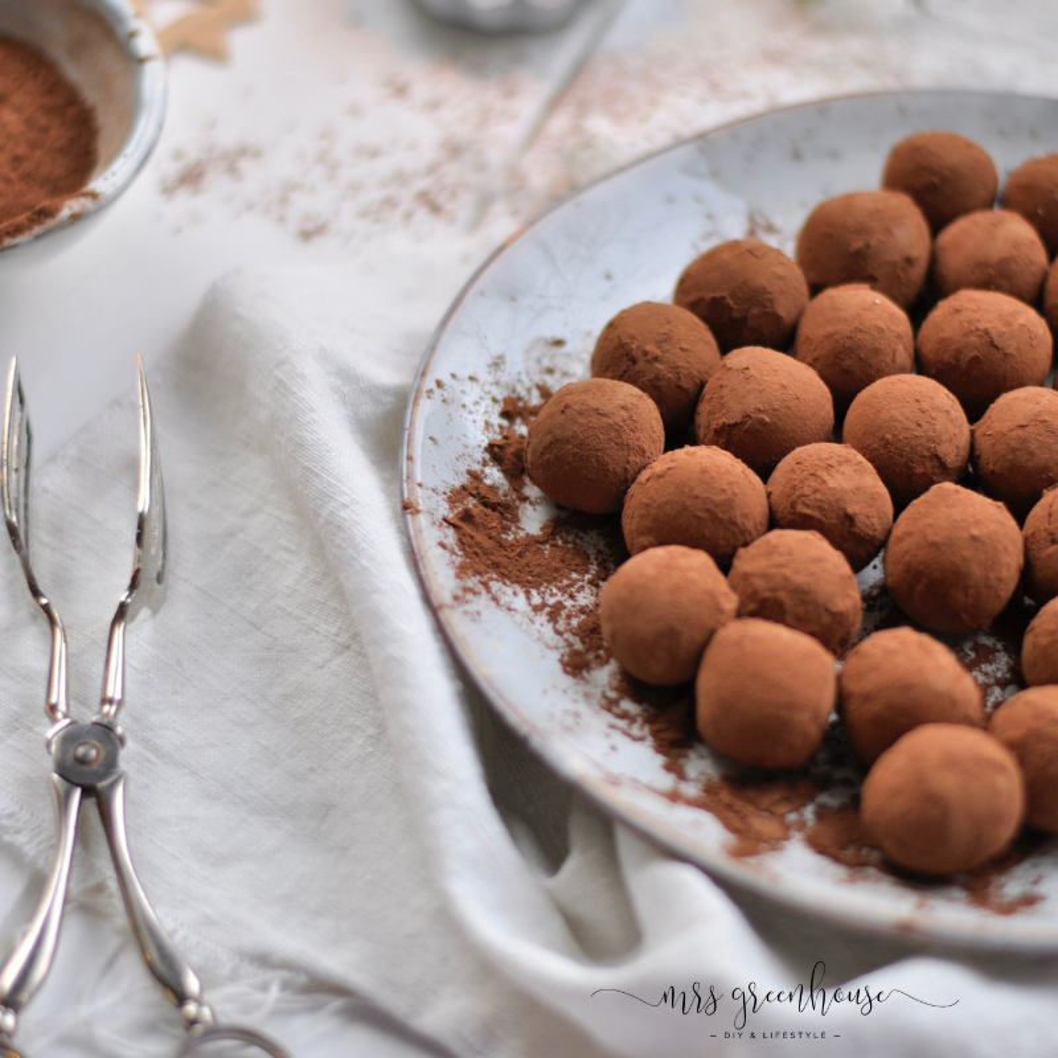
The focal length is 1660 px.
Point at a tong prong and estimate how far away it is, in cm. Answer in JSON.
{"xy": [142, 557], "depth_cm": 33.8}
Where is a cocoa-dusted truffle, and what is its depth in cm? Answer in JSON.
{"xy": [943, 799], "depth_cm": 27.4}
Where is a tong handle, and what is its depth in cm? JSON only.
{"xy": [146, 915], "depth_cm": 28.7}
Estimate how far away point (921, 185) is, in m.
0.38
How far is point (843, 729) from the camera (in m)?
0.31
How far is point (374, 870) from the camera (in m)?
0.30
